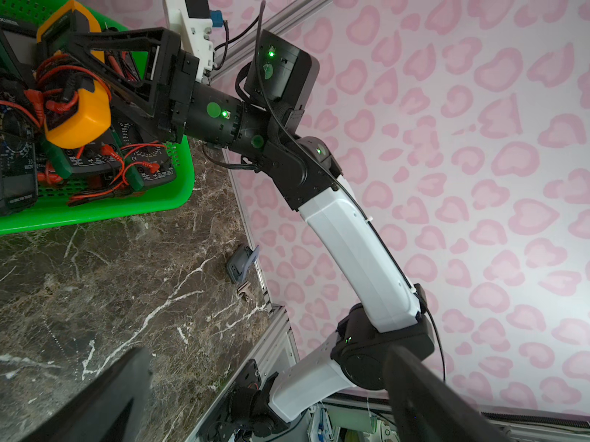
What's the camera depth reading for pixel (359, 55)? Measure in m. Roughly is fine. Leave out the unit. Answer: 0.62
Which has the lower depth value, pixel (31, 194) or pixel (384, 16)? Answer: pixel (31, 194)
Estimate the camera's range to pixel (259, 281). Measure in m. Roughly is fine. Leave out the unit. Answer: 0.74
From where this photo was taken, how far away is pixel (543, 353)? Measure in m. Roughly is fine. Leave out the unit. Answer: 0.63
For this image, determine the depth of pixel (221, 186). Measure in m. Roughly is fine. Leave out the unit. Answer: 0.64
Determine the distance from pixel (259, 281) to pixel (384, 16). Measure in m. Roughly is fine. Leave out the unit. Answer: 0.70
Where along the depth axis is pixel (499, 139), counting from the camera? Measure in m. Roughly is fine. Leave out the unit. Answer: 0.57
